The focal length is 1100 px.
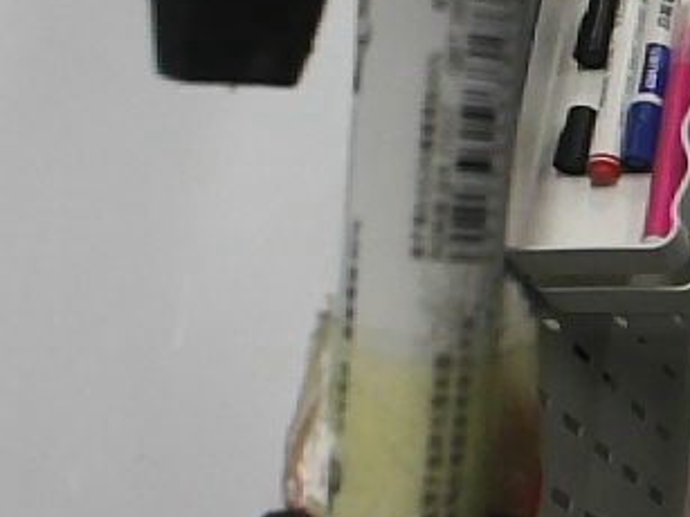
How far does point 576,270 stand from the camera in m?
0.502

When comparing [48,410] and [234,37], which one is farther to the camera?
[48,410]

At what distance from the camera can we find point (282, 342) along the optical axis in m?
0.330

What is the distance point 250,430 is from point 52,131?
4.28 inches

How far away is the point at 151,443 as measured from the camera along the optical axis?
31.2cm

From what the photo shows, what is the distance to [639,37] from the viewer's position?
1.743 ft

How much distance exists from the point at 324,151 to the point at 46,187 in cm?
8.6

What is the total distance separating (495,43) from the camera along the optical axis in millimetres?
94

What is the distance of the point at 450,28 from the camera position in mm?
93

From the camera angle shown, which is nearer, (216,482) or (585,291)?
(216,482)

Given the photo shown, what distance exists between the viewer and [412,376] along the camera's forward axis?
0.316ft

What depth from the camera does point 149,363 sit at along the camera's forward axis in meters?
0.320

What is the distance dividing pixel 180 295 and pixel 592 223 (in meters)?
0.242

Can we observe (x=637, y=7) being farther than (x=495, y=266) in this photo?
Yes

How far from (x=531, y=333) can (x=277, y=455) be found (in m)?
0.222

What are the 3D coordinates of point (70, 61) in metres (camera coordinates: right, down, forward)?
(-0.084, -0.061, 0.350)

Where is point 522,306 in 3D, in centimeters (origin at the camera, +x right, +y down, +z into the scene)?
(1.7, 0.5, 10.3)

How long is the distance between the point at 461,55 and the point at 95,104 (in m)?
0.269

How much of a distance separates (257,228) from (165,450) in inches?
2.90

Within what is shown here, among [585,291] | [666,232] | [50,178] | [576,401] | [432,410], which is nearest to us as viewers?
[432,410]

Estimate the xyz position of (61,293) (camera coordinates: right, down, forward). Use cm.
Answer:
(-8.1, 1.0, 32.3)

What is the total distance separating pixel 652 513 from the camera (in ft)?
2.175

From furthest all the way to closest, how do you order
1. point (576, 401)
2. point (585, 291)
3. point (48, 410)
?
point (576, 401), point (585, 291), point (48, 410)
